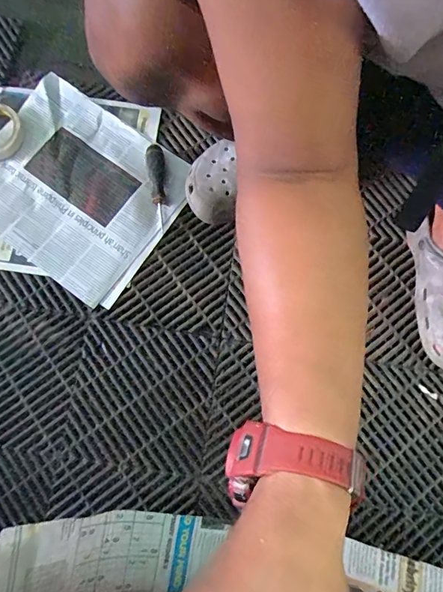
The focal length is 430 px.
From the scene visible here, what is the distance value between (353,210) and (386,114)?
4.89 inches

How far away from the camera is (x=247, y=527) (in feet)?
0.712

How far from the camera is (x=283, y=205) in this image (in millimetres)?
294

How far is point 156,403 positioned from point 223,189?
33.7cm

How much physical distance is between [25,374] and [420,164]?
0.573 metres

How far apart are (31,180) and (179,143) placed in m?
0.256

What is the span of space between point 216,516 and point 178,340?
0.250m

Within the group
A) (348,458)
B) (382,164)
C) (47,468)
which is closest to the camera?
(348,458)

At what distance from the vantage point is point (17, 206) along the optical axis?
2.234 feet

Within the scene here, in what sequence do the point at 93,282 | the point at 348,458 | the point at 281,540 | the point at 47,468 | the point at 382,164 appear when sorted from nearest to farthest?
the point at 281,540 < the point at 348,458 < the point at 382,164 < the point at 47,468 < the point at 93,282

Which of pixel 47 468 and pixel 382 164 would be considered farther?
pixel 47 468

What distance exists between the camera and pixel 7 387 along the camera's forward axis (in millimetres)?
617

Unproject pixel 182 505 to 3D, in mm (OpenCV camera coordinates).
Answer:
(-55, 291, 593)

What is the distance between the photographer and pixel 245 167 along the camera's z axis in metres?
0.311

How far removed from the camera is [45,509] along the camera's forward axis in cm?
58.0

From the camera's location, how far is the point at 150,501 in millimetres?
591

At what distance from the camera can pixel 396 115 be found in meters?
0.376

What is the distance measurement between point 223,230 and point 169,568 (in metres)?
0.470

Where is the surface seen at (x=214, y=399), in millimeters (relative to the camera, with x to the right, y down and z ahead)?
(-11, 154, 635)

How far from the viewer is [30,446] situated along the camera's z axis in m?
0.599

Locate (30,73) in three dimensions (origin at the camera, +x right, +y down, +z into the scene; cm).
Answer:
(-33.4, -38.8, 73.2)

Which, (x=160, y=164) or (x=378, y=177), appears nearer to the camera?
(x=378, y=177)
